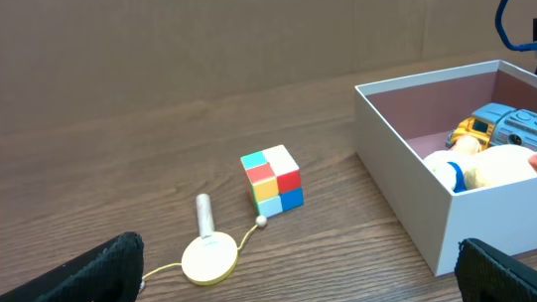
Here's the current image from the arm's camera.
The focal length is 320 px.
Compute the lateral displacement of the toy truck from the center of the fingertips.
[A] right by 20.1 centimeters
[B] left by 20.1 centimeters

A

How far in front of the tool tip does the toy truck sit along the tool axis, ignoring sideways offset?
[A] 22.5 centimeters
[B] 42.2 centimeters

A

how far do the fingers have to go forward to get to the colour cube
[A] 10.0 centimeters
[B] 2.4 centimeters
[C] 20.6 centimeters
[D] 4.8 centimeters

C

